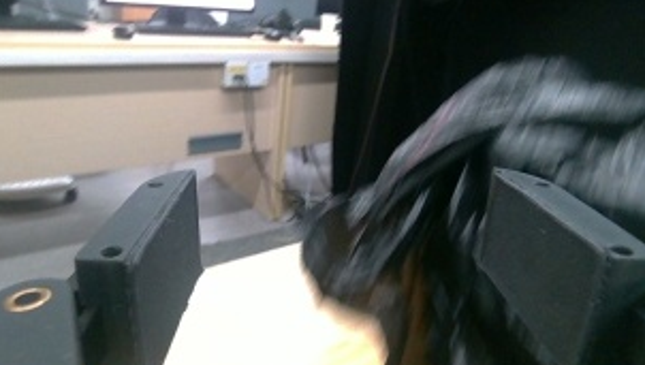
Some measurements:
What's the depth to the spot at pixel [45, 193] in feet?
6.0
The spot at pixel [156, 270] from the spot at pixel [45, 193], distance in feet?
6.8
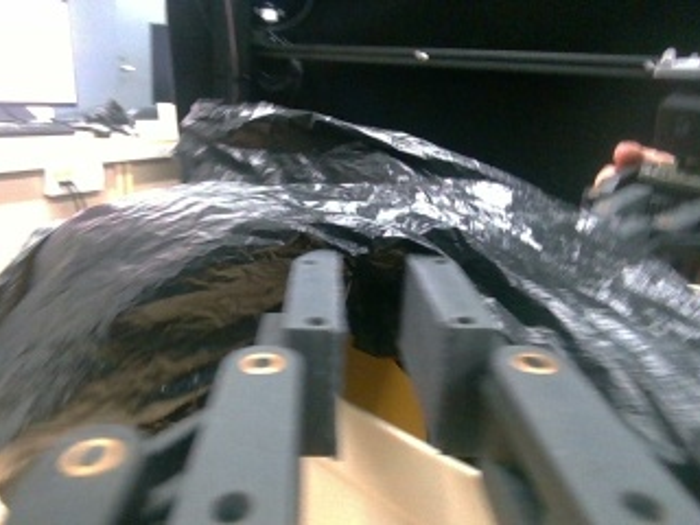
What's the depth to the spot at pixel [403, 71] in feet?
4.2
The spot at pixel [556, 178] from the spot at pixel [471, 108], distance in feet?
0.9
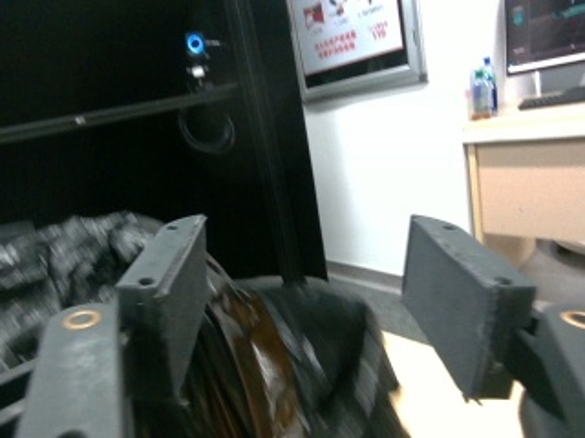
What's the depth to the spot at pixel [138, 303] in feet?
0.2
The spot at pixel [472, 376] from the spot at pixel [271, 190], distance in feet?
5.5
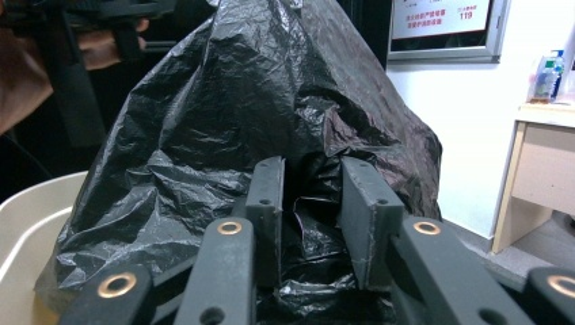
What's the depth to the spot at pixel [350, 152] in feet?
0.5
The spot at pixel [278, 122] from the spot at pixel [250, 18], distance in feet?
0.2
